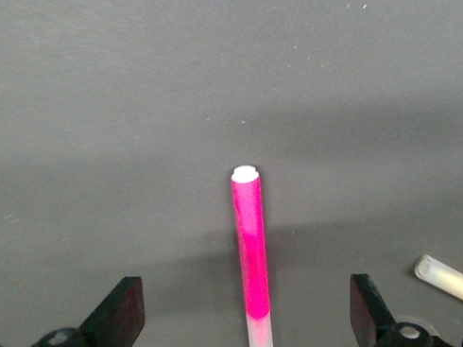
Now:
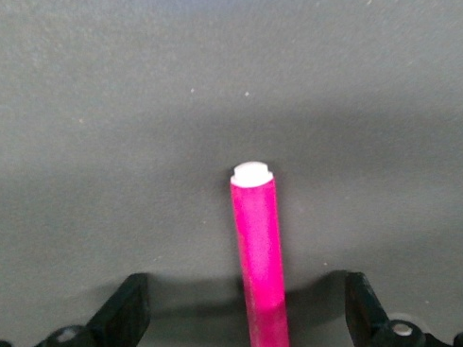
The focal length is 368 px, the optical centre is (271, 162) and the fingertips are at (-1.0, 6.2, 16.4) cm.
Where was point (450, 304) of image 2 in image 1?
[377, 262]
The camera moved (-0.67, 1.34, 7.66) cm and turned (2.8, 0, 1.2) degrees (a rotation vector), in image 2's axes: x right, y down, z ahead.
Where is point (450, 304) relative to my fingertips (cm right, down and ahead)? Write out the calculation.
In image 1: (377, 262)
Lens distortion: small
Without the rotation = (377, 262) rotated by (-2.8, 0, -1.2) degrees = (381, 279)
Shift in x = 381 - 450 = -69 px
Pixels from centre = 381 - 271 = 110 px
Depth = (focal length · move right - pixels from centre · move ahead) / shift = (368 · (-0.67) - 110 · 7.66) / (-69) = (-246.56 - 842.6) / (-69) = -1089.16 / (-69) = 15.8 cm
Right of the camera ≈ 7.8 cm
Down from the camera ≈ 6.2 cm
From the fingertips = (right, down, depth) - fingertips = (7.8, 6.2, 15.8) - (-1.0, 6.2, 16.4) = (8.8, 0.0, -0.6) cm
Between the fingers? no
